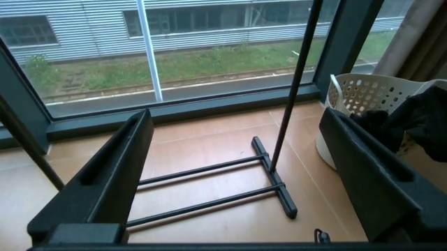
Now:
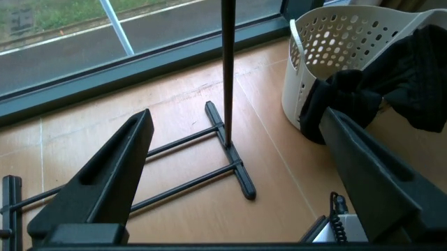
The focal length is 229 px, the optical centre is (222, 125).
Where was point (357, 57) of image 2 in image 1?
hidden
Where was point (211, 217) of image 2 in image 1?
out of view
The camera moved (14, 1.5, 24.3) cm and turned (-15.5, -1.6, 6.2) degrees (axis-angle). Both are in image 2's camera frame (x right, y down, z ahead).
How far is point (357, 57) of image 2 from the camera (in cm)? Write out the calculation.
Match in image 1: hidden, so can't triangulate
Depth ≈ 86.0 cm
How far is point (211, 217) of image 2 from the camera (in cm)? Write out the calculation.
Match in image 1: out of view, so can't triangulate
Depth ≈ 76.3 cm
